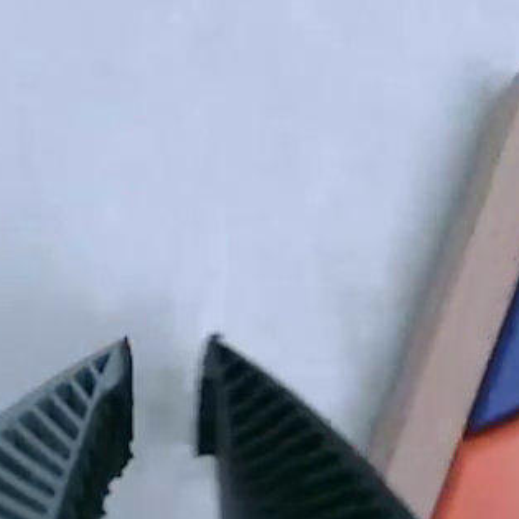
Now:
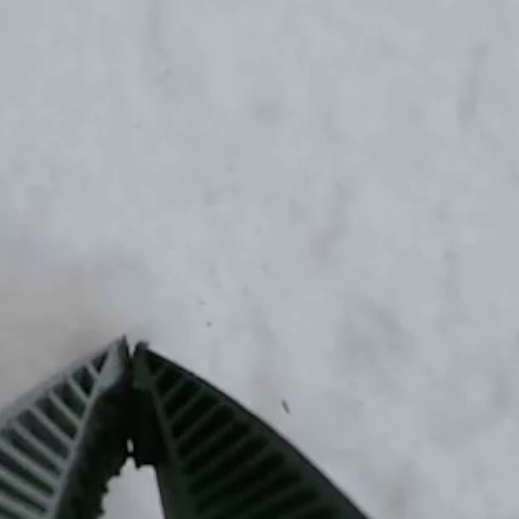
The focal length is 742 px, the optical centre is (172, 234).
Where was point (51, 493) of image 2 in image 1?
on the gripper
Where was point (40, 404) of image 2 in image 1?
on the gripper
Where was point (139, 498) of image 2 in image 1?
out of view
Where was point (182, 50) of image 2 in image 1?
out of view
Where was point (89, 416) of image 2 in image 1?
on the gripper
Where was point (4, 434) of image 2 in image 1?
on the gripper
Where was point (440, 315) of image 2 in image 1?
out of view
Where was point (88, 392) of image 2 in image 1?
on the gripper
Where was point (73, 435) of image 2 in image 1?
on the gripper
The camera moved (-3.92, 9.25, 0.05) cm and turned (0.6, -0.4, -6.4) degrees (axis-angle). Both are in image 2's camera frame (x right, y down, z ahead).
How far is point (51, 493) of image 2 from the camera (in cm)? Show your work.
Same point in image 1: it moves with the camera, so can't triangulate
Depth: about 9.3 cm
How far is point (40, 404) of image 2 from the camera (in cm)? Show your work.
Same point in image 1: it moves with the camera, so can't triangulate
Depth: about 10.8 cm
